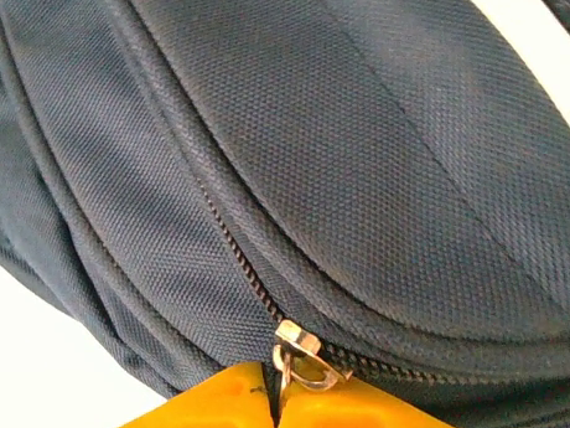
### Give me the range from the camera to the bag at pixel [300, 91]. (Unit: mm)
That's 87mm.

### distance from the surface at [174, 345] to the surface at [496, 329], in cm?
I get 6cm.

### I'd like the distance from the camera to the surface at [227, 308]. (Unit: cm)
Estimated at 10cm.

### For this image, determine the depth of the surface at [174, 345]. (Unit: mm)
The surface at [174, 345] sits about 106mm away.

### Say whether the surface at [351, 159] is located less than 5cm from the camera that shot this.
No.

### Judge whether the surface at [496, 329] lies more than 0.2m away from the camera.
No.

